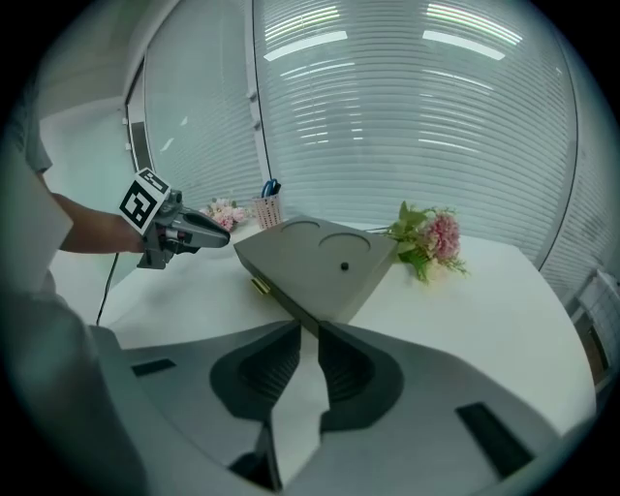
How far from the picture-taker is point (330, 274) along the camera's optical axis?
0.574 feet

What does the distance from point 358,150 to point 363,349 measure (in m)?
0.419

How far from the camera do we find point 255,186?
499mm

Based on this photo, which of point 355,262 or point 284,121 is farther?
point 284,121

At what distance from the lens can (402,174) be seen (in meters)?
0.321

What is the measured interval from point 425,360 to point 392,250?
0.188m

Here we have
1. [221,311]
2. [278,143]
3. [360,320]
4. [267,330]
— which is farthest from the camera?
[278,143]

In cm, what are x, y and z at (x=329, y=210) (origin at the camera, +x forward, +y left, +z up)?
(45.3, -5.8, 12.1)

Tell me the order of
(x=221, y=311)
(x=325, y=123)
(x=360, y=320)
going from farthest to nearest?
(x=325, y=123)
(x=221, y=311)
(x=360, y=320)

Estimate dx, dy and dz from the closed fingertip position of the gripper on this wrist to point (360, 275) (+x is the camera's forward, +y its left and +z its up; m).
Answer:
(0.061, -0.066, 0.021)

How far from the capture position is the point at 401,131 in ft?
0.869

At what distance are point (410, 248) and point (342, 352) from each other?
19.6 cm

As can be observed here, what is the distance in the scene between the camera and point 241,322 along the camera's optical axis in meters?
0.179

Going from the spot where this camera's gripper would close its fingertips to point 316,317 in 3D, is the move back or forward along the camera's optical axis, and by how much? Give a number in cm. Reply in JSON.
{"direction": "forward", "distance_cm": 2.2}

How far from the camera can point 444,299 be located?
16.7 cm

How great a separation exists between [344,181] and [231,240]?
369mm

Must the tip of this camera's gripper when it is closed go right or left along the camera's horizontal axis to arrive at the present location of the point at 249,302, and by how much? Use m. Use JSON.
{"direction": "left", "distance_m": 0.089}

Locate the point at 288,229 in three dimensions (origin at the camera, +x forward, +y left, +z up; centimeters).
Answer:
(30.4, 5.0, 4.1)

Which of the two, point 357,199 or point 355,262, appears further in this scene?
point 357,199

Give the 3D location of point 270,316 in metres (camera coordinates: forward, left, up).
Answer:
(0.188, 0.057, -0.094)

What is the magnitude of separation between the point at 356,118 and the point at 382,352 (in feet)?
1.471

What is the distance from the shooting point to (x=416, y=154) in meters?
0.281

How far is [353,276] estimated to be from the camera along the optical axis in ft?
0.550

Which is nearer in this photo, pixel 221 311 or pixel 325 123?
pixel 221 311

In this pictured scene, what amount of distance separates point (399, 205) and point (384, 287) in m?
0.275

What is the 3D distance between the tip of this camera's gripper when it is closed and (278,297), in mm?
86

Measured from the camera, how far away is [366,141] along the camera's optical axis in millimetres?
311
